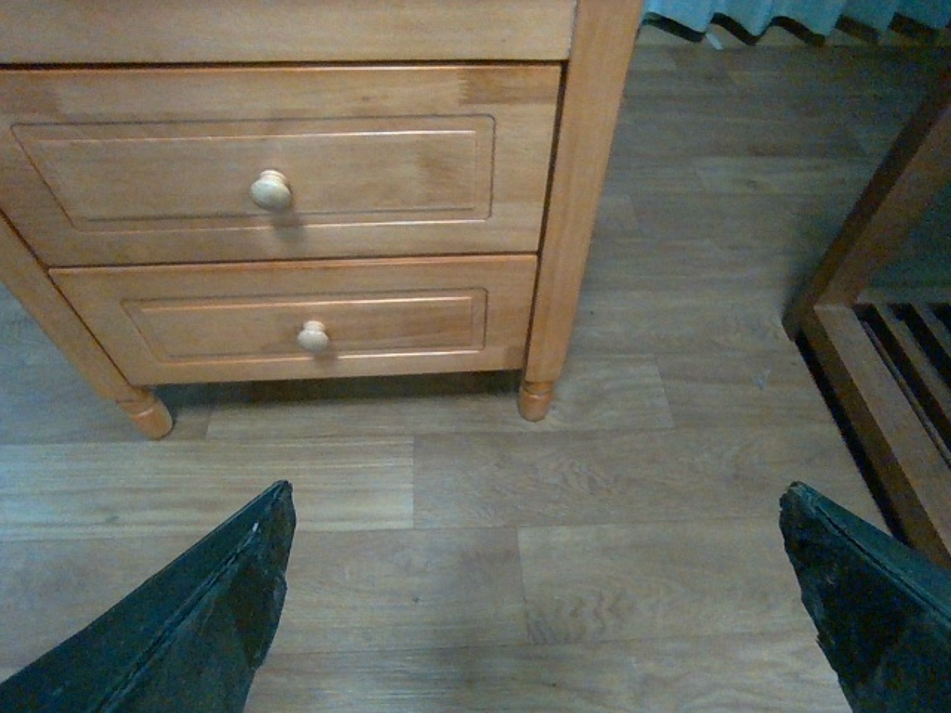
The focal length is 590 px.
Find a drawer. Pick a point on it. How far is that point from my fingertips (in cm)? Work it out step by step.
Where the fingertips would meet: pixel (523, 496), depth: about 10.0 cm
Drawer: pixel (410, 315), depth: about 50.7 cm
Ahead = object depth - fingertip depth = 50.7 - 10.0 = 40.7 cm
Right of the fingertips: about -6.4 cm
Down from the fingertips: about -6.4 cm
Straight-line distance = sqrt(ahead^2 + right^2 + down^2) = sqrt(40.7^2 + (-6.4)^2 + (-6.4)^2) = 41.7 cm
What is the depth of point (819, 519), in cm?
8.7
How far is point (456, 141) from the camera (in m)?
0.380
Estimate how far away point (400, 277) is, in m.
0.468
